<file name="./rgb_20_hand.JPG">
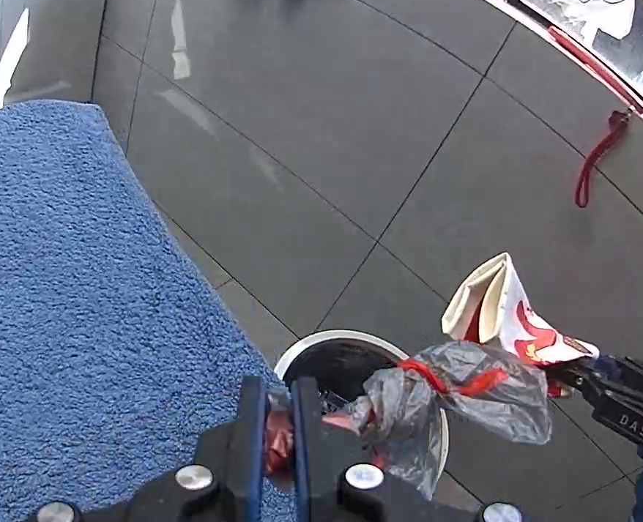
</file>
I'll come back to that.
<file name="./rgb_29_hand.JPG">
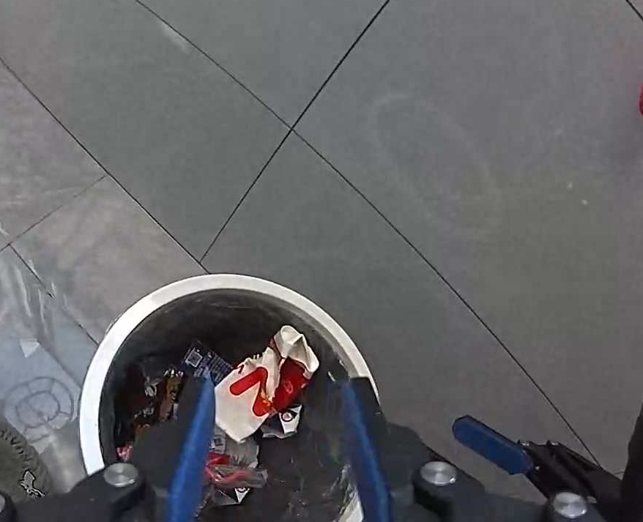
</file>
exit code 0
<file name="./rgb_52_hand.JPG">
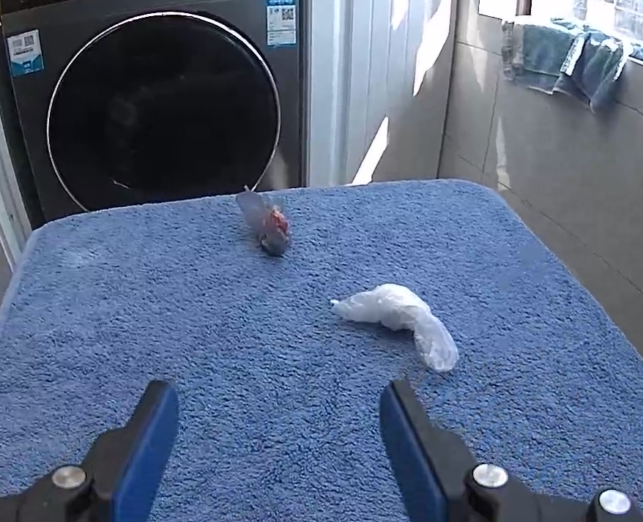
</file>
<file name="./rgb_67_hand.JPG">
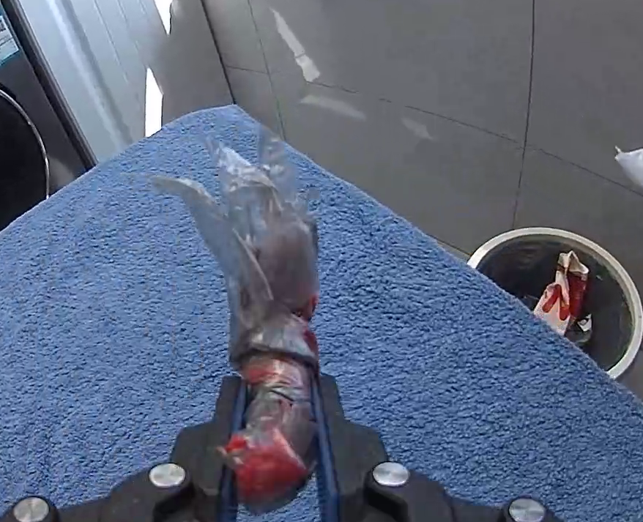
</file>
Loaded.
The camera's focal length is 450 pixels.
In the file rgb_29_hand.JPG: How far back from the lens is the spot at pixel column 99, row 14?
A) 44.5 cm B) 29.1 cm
A) 44.5 cm

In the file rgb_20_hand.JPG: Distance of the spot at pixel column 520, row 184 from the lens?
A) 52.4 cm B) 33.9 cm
A) 52.4 cm

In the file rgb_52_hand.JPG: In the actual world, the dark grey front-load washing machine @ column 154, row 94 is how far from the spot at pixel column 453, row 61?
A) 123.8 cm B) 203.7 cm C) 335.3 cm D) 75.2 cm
D) 75.2 cm

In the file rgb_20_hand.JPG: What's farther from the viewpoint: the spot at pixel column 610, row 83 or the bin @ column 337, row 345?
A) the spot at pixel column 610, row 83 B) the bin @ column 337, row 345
B) the bin @ column 337, row 345

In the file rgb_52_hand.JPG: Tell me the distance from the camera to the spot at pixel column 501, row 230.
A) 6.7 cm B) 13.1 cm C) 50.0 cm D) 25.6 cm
C) 50.0 cm

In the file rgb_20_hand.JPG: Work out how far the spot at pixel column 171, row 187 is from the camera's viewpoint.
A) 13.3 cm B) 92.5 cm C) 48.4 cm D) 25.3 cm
B) 92.5 cm

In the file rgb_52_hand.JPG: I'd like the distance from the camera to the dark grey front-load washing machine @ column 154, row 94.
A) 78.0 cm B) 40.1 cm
A) 78.0 cm

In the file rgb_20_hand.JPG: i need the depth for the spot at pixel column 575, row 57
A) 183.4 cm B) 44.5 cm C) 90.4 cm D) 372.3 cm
B) 44.5 cm

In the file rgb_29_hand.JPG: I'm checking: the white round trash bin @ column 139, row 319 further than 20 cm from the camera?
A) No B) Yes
B) Yes

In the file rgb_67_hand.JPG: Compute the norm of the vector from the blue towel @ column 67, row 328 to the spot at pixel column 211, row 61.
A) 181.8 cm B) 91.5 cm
B) 91.5 cm

